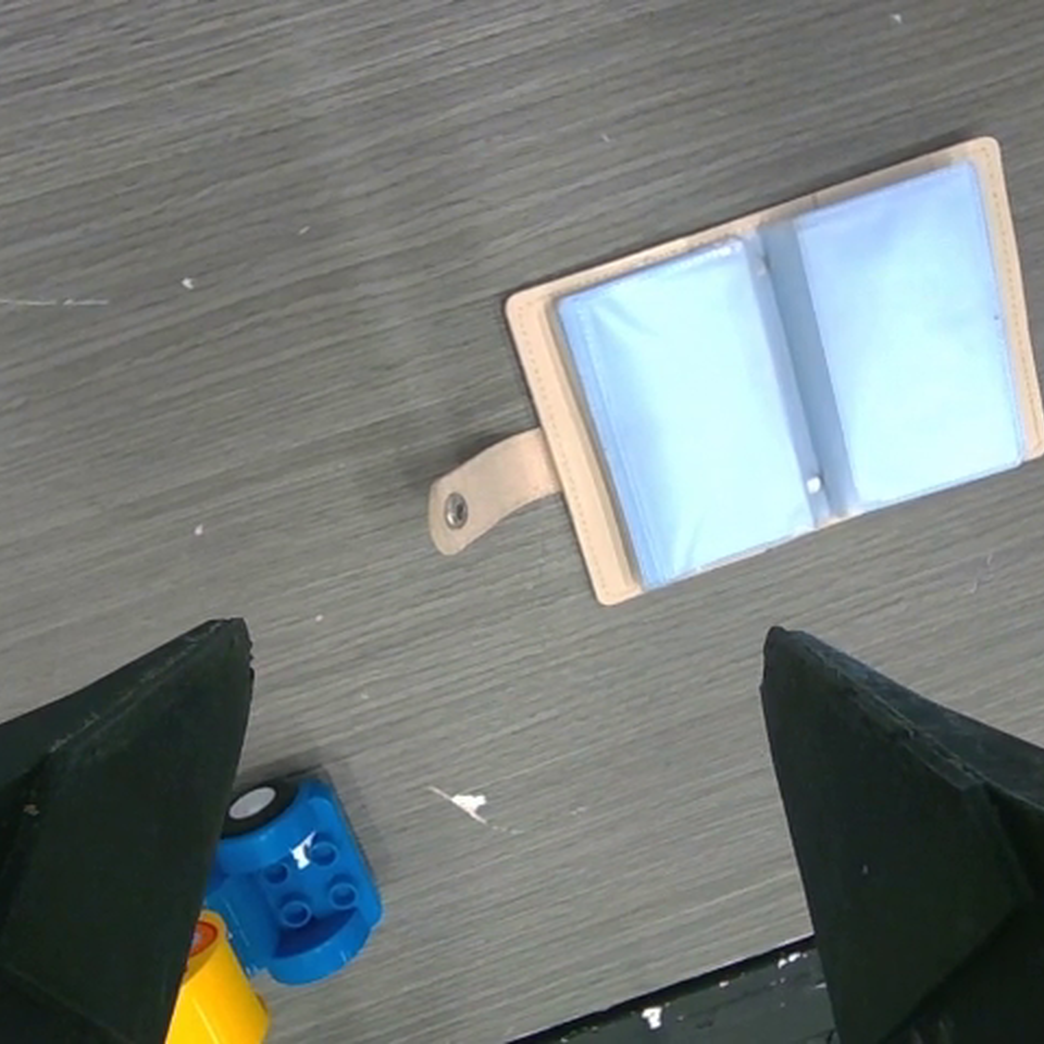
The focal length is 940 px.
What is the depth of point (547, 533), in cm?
30.3
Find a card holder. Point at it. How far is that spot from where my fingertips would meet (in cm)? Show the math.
Where the fingertips would meet: at (499, 640), depth ≈ 14.9 cm
Card holder: at (779, 368), depth ≈ 29.1 cm
Forward = object depth − fingertip depth = 29.1 − 14.9 = 14.2 cm
Right of the fingertips ≈ 8.4 cm
Down from the fingertips ≈ -6.7 cm
Distance = √(forward² + right² + down²) = √(14.2² + 8.4² + (-6.7)²) = 17.8 cm
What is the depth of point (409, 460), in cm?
29.1
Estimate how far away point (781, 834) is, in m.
0.34
